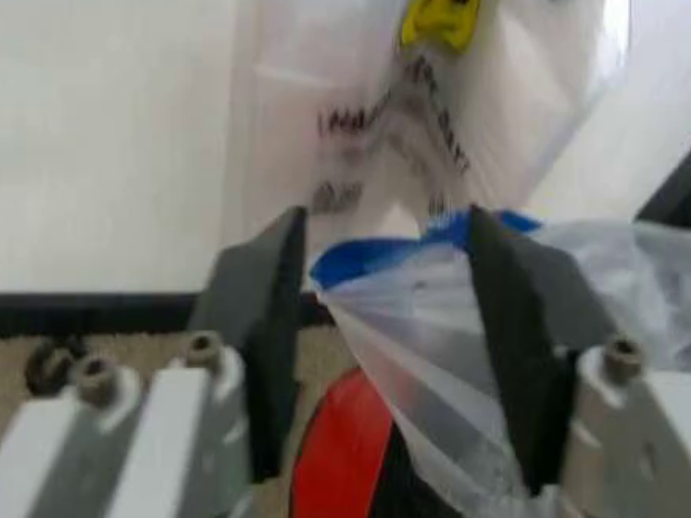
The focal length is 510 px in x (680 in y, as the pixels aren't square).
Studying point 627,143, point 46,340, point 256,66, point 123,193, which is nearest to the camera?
point 256,66

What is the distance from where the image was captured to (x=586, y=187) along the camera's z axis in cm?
65.2

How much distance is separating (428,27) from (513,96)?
3.58 inches

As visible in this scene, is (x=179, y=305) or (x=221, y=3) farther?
(x=179, y=305)

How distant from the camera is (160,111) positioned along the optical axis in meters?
0.411

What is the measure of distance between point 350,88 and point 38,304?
35.6 cm

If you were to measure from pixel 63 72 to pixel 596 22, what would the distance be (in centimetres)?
36.8

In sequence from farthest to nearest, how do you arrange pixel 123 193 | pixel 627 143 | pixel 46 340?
pixel 627 143 > pixel 46 340 > pixel 123 193

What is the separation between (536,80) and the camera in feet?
1.137

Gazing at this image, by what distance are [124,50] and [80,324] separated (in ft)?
0.846

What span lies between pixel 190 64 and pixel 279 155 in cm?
8.7

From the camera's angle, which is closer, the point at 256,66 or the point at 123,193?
the point at 256,66

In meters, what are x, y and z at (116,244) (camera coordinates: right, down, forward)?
(-0.216, -0.010, 0.485)

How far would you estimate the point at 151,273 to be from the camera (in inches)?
20.57

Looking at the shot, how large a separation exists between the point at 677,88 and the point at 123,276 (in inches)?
25.14

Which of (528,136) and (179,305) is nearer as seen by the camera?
(528,136)

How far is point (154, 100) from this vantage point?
403 mm

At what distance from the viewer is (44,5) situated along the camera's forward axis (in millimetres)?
337

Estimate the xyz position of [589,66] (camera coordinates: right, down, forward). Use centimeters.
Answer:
(15.9, -9.3, 32.3)

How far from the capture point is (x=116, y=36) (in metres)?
0.363

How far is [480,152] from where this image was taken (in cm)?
39.1

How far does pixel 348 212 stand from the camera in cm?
46.2

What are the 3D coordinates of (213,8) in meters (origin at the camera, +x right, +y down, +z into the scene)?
(-0.096, -0.138, 0.371)
